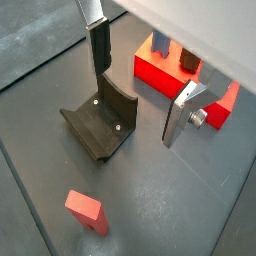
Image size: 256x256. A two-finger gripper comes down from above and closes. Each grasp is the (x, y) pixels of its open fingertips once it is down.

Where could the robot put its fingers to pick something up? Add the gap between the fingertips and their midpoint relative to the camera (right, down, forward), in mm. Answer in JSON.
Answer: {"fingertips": [[81, 232], [94, 193]], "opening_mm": 39, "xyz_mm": [-48, 83, 203]}

